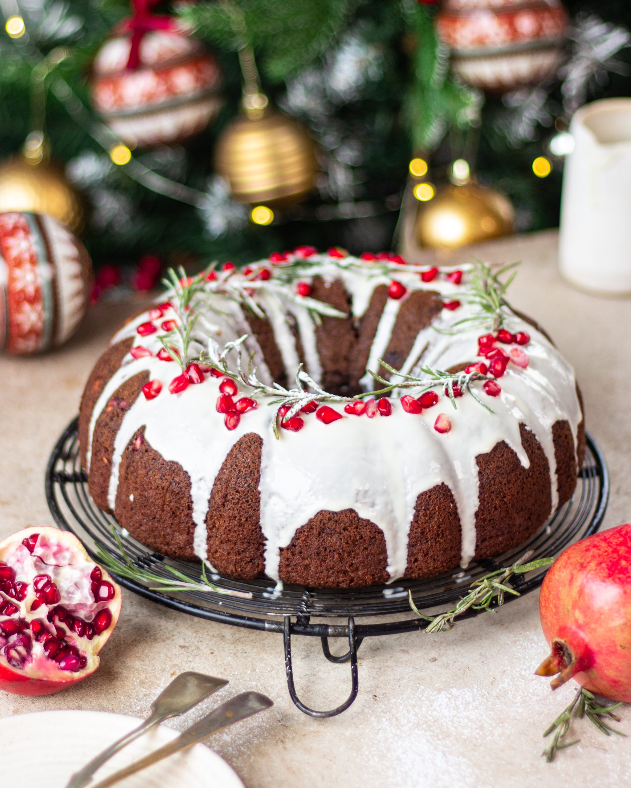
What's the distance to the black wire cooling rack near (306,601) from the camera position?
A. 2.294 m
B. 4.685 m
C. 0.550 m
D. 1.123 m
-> C
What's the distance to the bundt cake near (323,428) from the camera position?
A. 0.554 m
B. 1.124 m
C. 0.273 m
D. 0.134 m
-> A
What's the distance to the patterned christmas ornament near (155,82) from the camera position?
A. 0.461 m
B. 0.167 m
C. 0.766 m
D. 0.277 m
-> C
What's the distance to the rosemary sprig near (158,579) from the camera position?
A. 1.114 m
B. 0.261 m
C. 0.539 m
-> C
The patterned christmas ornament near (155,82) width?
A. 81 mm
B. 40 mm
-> A
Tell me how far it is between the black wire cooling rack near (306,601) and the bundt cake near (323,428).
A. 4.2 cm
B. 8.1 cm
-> B
